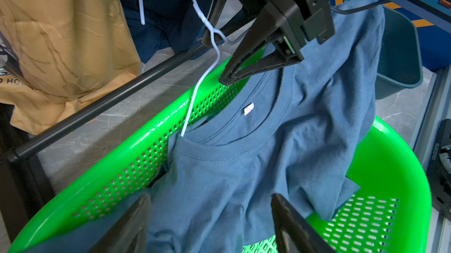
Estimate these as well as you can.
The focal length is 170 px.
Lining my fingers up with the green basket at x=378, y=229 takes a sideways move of 0.177 m right.
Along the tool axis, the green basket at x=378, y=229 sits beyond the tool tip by 0.044 m.
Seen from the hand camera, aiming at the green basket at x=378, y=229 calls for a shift down.
